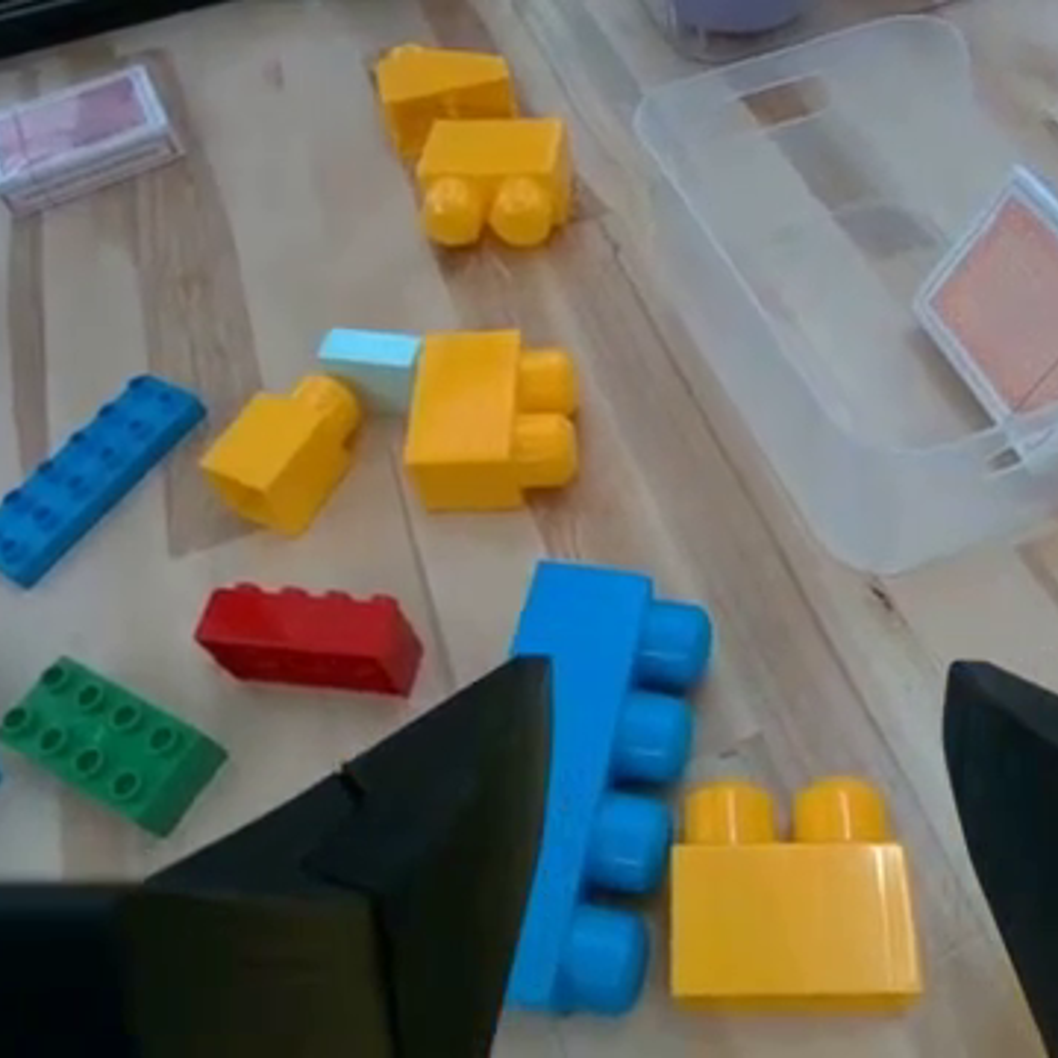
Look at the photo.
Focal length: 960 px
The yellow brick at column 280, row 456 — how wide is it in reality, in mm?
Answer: 42 millimetres
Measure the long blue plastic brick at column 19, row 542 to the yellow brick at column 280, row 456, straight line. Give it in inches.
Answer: 4.1 inches
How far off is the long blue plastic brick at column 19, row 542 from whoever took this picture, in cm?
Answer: 35.0 centimetres
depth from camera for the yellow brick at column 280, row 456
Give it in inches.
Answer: 13.5 inches
